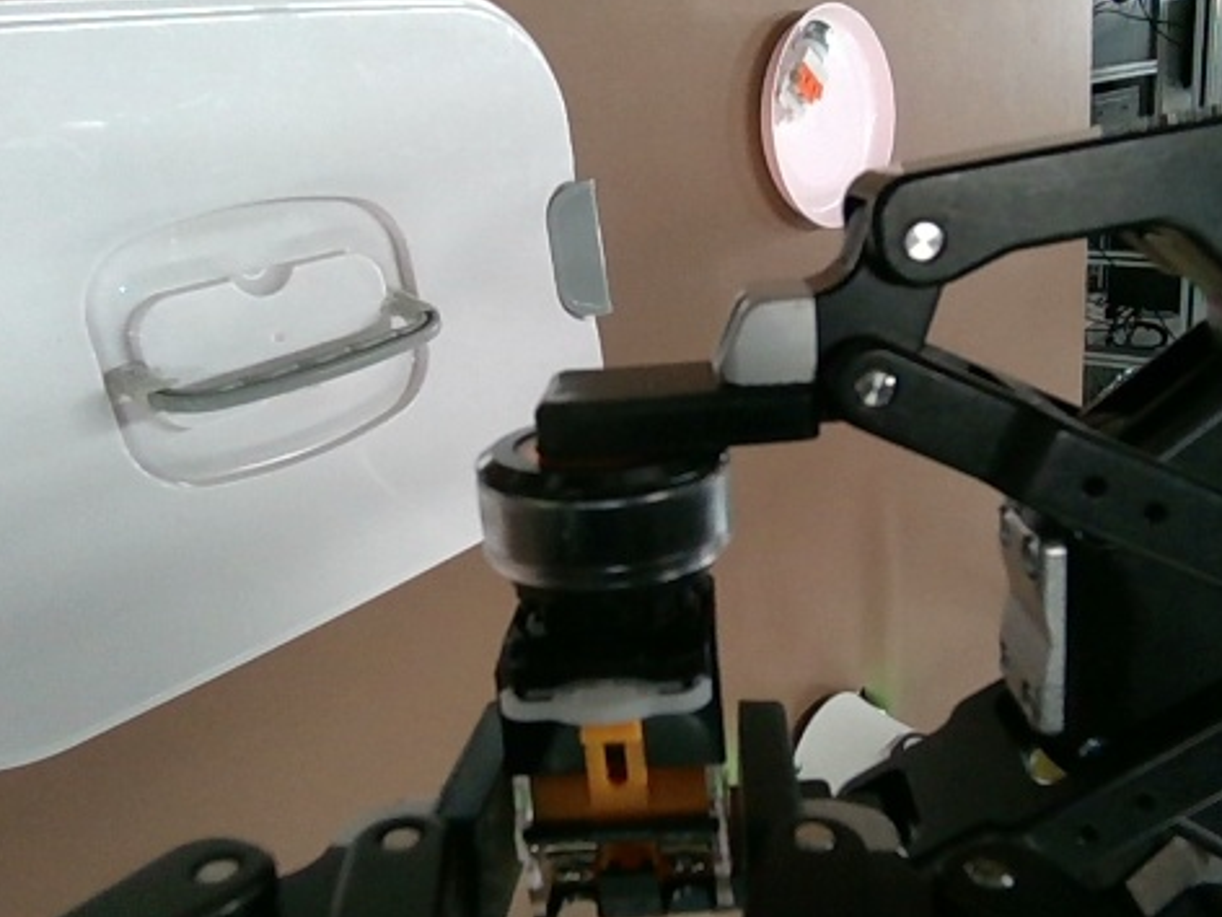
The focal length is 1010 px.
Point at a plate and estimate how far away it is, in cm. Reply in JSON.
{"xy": [829, 91], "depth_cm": 84.4}
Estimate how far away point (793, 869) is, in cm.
11.1
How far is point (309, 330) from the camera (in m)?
0.381
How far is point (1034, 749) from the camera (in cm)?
16.9
